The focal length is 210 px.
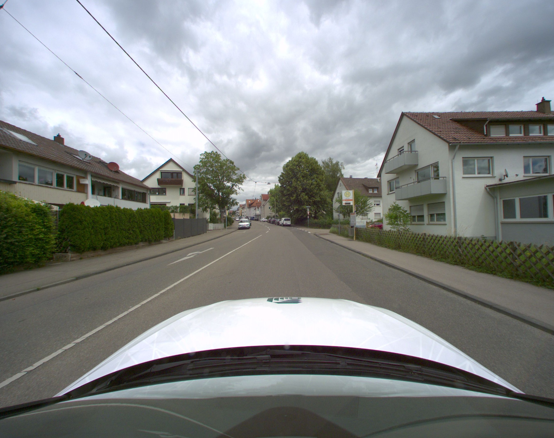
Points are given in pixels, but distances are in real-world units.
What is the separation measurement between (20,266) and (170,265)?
5279 mm

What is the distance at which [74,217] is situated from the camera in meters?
9.60

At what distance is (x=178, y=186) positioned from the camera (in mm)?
36738

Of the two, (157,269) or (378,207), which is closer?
(157,269)

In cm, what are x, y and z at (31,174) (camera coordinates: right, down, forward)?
(-2019, -360, 1765)

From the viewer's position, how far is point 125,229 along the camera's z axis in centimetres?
1243

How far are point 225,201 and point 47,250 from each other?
26818 mm

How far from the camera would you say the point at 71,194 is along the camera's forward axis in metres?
16.4

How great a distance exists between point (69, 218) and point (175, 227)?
352 inches

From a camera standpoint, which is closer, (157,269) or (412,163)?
(157,269)

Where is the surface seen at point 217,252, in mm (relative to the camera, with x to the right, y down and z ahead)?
(-3024, 1673, 10654)

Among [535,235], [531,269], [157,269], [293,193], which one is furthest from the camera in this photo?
[293,193]

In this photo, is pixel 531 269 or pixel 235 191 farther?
pixel 235 191

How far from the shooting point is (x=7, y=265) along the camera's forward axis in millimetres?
7342

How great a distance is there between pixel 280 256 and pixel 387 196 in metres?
18.0

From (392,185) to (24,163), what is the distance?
30.0 metres

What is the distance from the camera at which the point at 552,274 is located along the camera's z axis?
4.18 meters

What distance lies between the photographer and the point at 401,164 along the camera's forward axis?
17.3m

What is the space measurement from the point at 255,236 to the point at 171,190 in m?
24.5

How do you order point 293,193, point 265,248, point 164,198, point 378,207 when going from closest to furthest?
point 265,248 → point 164,198 → point 293,193 → point 378,207

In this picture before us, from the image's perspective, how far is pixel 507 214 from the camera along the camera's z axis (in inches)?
539

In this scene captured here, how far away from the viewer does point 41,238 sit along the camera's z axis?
26.9 ft

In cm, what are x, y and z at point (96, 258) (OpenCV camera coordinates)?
(-826, 179, 978)
